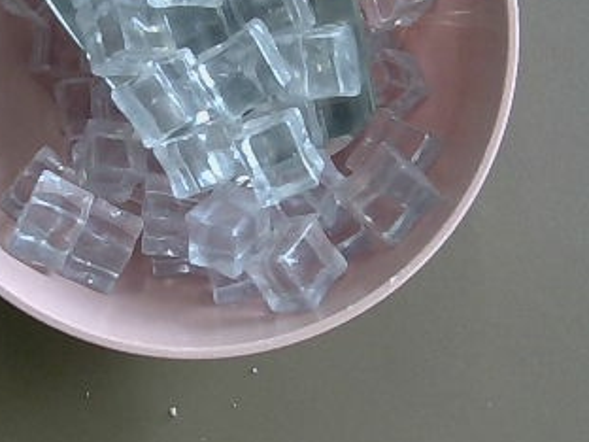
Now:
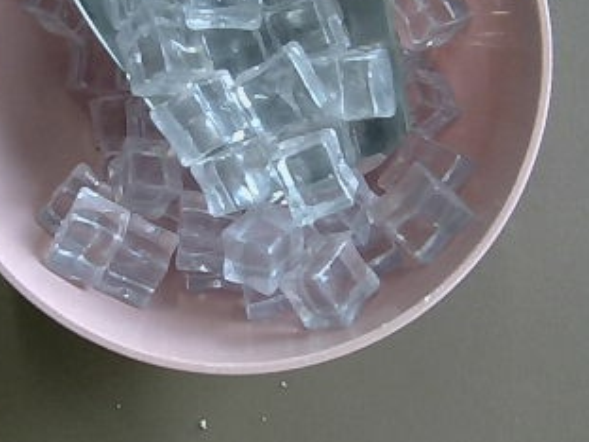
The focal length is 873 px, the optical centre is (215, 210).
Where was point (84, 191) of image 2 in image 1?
[45, 175]
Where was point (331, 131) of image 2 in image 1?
[295, 110]
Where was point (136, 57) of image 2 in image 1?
[97, 37]
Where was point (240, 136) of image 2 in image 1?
[204, 117]
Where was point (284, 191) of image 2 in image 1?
[248, 173]
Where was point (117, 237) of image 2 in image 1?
[80, 221]
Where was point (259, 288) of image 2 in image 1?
[225, 271]
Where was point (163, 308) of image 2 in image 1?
[128, 293]
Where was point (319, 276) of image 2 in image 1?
[285, 259]
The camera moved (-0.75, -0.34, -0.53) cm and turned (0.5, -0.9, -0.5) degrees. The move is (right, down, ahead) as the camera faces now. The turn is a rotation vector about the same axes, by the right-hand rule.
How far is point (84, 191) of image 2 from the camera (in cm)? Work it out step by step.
Match in image 1: (45, 175)
Lens distortion: small
With the camera's turn undone = (45, 175) rotated by (-0.5, 0.9, 0.5) degrees = (60, 181)
Parallax in x = 60 − 84 = -24 px
Pixels from centre = 60 − 215 = -155 px
Depth = (focal length × move right − pixels from centre × move ahead) ÷ parallax = (873 × (-0.75) − (-155) × (-0.53)) ÷ (-24) = (-654.75 − 82.15) ÷ (-24) = -736.9 ÷ (-24) = 30.7 cm
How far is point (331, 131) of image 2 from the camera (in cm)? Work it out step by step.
Match in image 1: (295, 110)
Lens distortion: small
With the camera's turn undone = (295, 110) rotated by (-0.5, 0.9, 0.5) degrees = (310, 118)
Parallax in x = 310 − 331 = -21 px
Pixels from centre = 310 − 215 = 95 px
Depth = (focal length × move right − pixels from centre × move ahead) ÷ parallax = (873 × (-0.75) − 95 × (-0.53)) ÷ (-21) = (-654.75 − (-50.35)) ÷ (-21) = -604.4 ÷ (-21) = 28.8 cm
